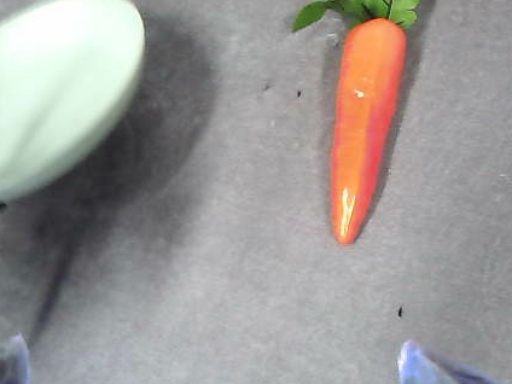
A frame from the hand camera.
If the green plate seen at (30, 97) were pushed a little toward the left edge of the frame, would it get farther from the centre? yes
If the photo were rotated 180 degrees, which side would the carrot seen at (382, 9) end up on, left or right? left
